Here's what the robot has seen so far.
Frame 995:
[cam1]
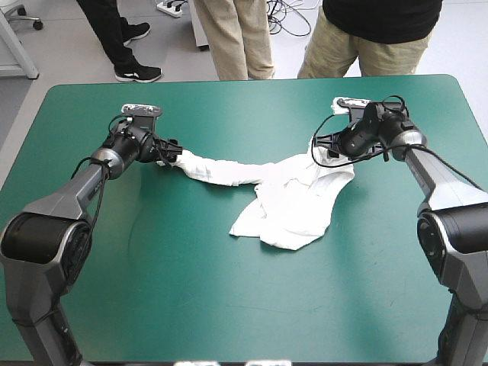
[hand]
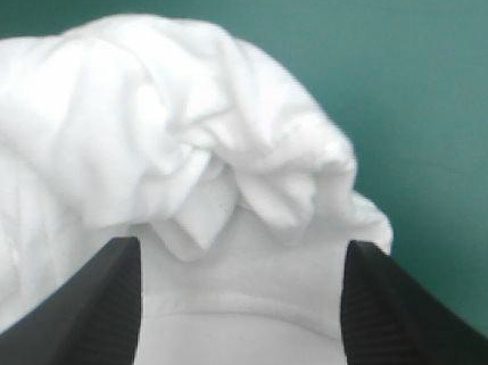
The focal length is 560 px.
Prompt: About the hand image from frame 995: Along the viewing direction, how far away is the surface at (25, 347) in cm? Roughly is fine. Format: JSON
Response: {"result_cm": 8}

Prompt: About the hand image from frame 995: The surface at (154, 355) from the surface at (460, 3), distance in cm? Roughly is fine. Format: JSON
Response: {"result_cm": 13}

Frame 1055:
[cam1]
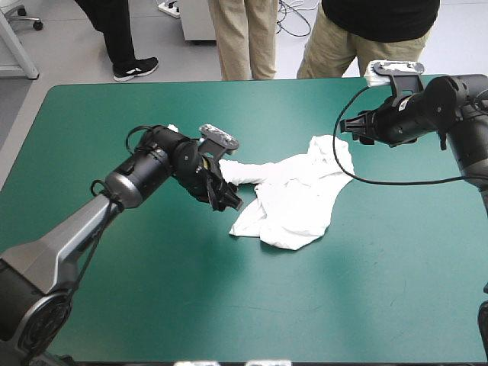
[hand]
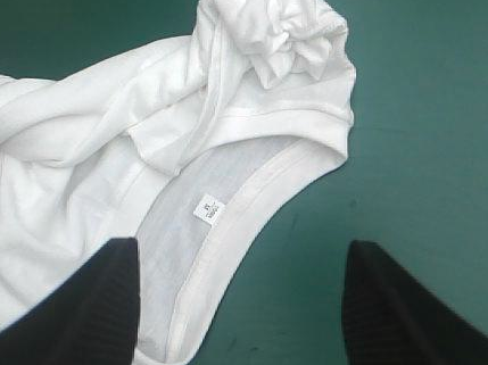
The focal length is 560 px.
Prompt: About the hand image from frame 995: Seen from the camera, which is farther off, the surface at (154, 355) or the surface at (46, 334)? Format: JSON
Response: {"result": "surface at (154, 355)"}

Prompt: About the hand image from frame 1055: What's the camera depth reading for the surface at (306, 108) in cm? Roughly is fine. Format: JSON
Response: {"result_cm": 35}

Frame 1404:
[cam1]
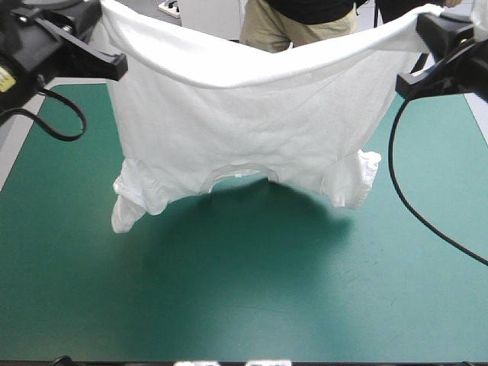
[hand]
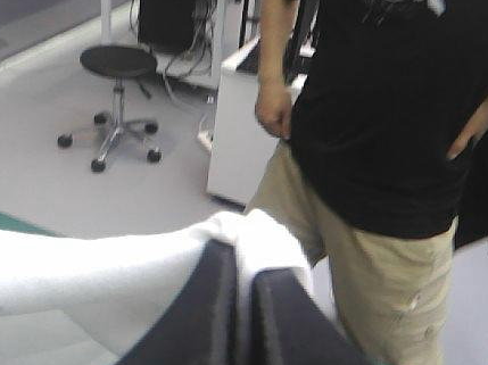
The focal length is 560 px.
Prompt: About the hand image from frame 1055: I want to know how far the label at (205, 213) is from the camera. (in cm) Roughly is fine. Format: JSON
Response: {"result_cm": 36}

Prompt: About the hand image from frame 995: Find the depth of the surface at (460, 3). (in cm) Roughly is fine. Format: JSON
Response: {"result_cm": 15}

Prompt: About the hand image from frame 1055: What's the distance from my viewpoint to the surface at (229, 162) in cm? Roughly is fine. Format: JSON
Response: {"result_cm": 36}

